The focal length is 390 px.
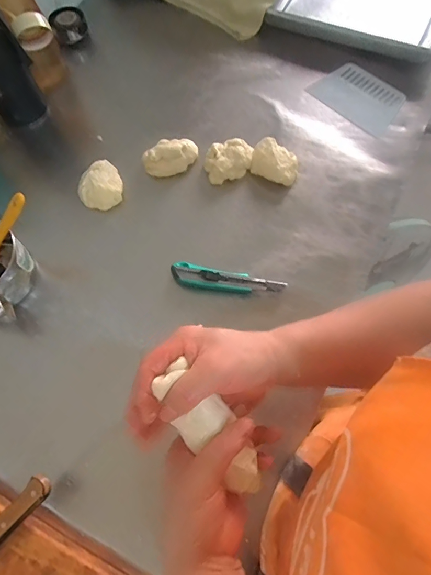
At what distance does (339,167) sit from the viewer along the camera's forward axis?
682mm

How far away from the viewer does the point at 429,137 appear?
135.9 centimetres

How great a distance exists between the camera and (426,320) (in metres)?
0.348

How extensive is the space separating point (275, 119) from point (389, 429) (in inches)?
24.48

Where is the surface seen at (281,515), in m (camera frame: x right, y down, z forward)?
(0.070, 0.239, 0.407)

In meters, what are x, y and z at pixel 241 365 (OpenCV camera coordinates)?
(0.021, 0.063, 0.315)

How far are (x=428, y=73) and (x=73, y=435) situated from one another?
2.784ft

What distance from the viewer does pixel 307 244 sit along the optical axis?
25.08 inches

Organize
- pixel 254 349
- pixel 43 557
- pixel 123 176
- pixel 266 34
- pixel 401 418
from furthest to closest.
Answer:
pixel 266 34 → pixel 123 176 → pixel 43 557 → pixel 254 349 → pixel 401 418

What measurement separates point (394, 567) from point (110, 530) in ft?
1.392

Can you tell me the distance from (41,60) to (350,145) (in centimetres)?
60.4

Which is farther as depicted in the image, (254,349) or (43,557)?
(43,557)

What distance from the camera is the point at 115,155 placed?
728 millimetres

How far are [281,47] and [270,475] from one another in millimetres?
797

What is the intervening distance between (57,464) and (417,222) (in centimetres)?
85.5

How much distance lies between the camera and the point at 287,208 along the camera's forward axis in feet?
2.171

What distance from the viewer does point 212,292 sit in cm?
60.9

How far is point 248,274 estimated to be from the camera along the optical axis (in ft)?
1.977

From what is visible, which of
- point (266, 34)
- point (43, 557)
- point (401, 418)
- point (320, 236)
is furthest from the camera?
point (266, 34)

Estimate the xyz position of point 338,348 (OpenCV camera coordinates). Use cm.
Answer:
(10.9, 5.4, 34.3)

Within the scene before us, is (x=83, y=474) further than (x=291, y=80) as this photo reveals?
No

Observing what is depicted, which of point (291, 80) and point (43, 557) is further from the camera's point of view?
point (291, 80)

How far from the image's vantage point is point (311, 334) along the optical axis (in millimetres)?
346
